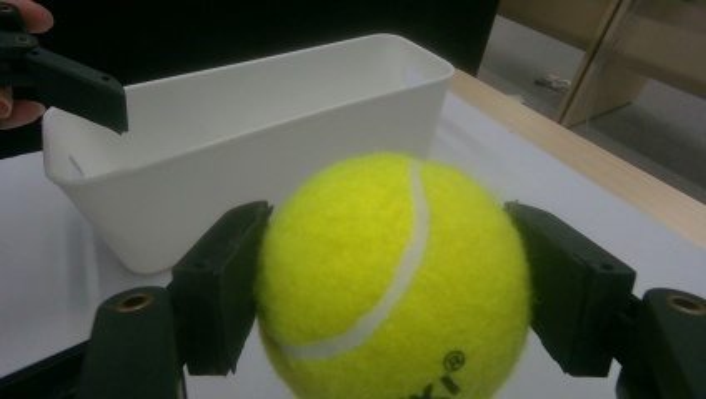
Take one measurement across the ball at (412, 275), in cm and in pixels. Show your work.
Actual size ≈ 5.9 cm
Edges: (258, 275), (528, 275)
Size in pixels = 528 − 258 = 270 px
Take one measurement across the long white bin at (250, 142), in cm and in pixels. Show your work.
Actual size ≈ 25.8 cm
Edges: (71, 201), (448, 84)
Size in pixels = √((448 − 71)² + (201 − 84)²) = 395 px
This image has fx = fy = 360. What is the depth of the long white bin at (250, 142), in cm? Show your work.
Distance from the camera = focal length × actual size ÷ size in pixels = 360 × 25.8 ÷ 395 = 23.5 cm
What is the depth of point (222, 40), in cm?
120.6
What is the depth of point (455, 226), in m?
0.072
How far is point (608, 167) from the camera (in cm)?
39.4
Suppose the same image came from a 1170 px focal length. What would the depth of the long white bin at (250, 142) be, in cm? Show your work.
Distance from the camera = focal length × actual size ÷ size in pixels = 1170 × 25.8 ÷ 395 = 76.4 cm
